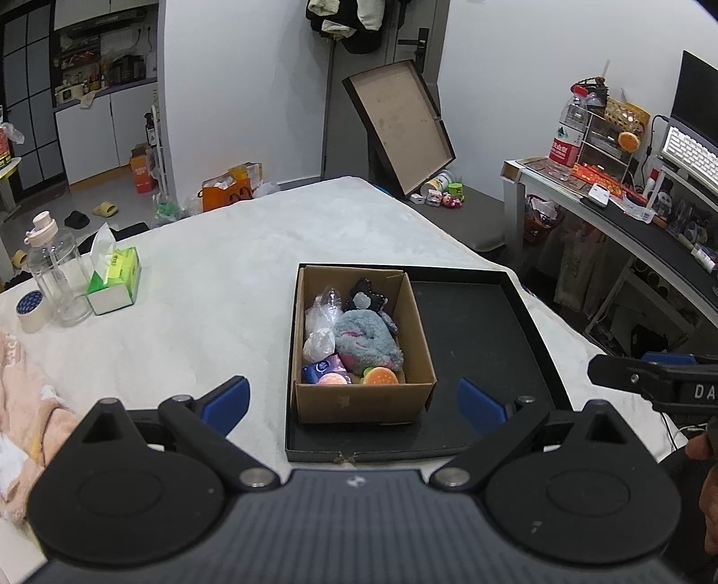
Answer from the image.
Of the green tissue box near (114, 280) and the blue pack near (321, 367), the one sitting further away is the green tissue box.
In this photo, of the black plush near (363, 291) and the spot at pixel (302, 84), the more distant one is the spot at pixel (302, 84).
Comparing the black tray near (476, 332) with the orange burger toy near (380, 375), the nearer to the camera is the orange burger toy.
Along the camera's viewing axis, the desk near (628, 225) is 19 in out.
